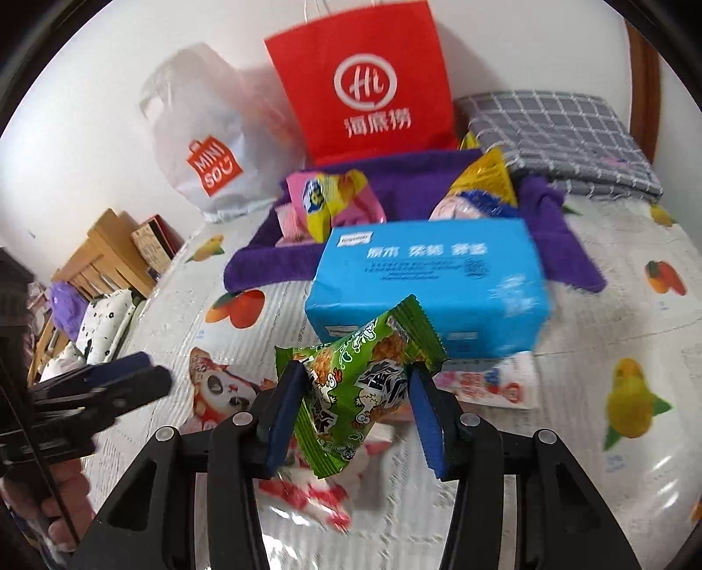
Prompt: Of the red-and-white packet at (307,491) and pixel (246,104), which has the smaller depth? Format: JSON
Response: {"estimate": "red-and-white packet at (307,491)"}

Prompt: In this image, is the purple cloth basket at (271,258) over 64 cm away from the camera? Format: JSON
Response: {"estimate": false}

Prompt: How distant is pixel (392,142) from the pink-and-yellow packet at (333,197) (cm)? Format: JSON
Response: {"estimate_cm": 18.0}

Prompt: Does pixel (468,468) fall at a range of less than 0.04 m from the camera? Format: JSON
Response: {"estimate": false}

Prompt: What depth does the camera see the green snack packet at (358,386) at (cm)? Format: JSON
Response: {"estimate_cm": 9.8}

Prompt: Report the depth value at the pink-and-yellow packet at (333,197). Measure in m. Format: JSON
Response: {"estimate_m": 0.248}

